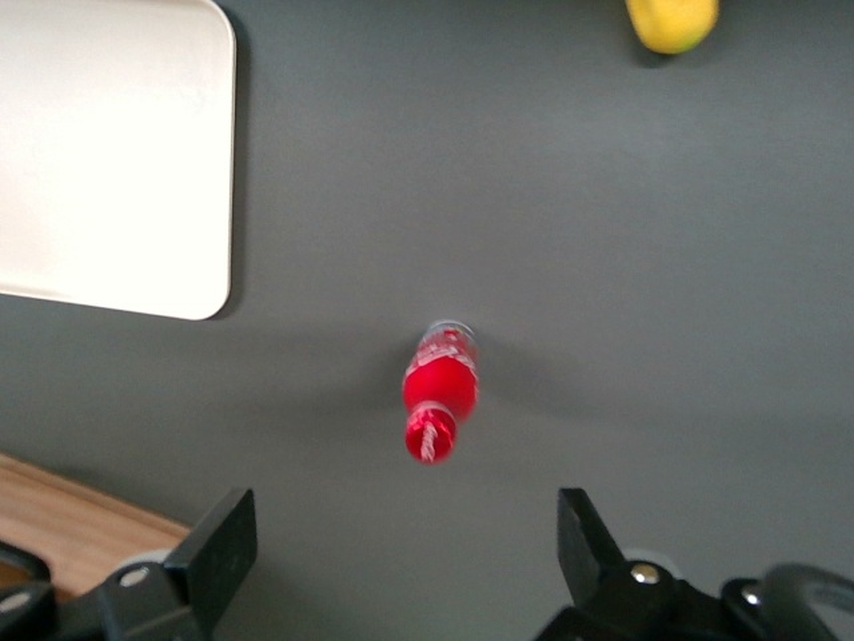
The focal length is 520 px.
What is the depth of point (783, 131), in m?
0.400
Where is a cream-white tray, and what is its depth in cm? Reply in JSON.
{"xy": [116, 87], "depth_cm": 43.2}
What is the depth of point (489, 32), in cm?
40.2
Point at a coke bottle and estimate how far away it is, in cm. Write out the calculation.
Location: (441, 379)
Edge pixels: (403, 391), (477, 391)
Size in pixels = 477 - 403 = 74 px
Real size ≈ 4.8 cm
Depth = focal length * real size / size in pixels = 520 * 4.8 / 74 = 33.7 cm
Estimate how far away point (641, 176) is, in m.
0.416
